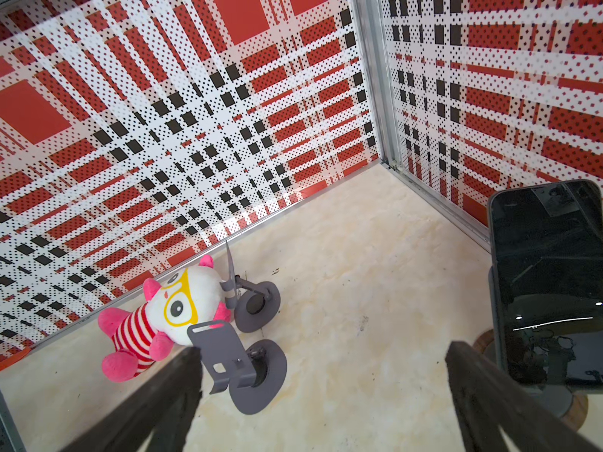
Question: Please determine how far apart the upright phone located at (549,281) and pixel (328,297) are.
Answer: Roughly 26.9 centimetres.

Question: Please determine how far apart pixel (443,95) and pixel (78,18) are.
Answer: Roughly 53.7 centimetres.

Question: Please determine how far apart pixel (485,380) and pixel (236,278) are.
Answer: Roughly 35.8 centimetres.

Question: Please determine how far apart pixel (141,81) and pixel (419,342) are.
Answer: Roughly 55.8 centimetres.

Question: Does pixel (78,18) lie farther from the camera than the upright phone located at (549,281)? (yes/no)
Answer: yes

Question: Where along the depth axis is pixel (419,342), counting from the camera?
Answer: Looks like 29.8 centimetres.

